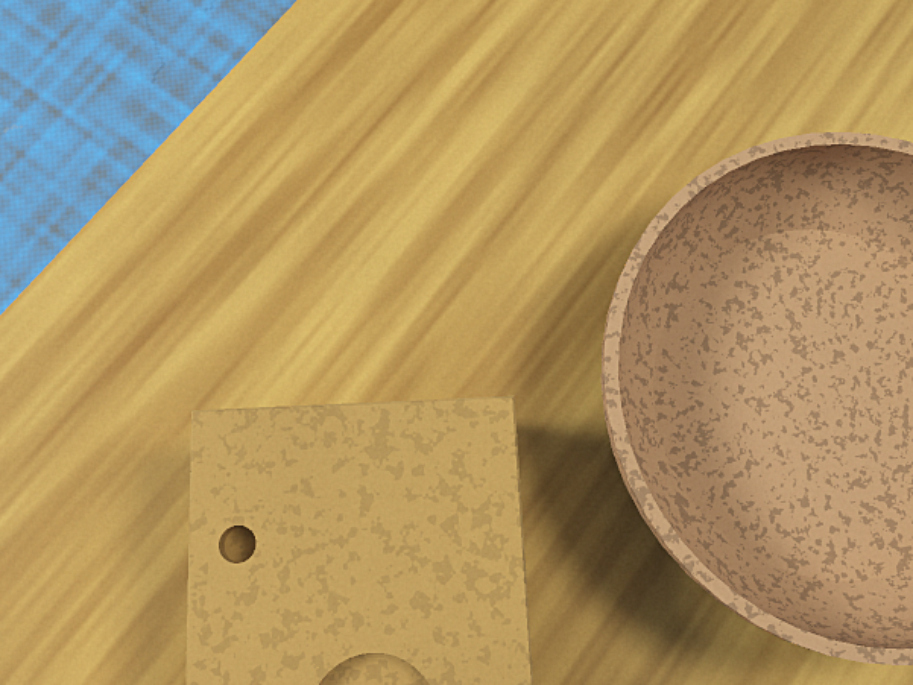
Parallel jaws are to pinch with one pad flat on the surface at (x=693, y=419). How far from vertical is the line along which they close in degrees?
0°
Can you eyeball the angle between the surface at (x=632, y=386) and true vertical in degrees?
43°
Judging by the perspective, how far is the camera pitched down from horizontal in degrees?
78°
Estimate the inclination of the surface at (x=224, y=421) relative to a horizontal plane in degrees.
0°
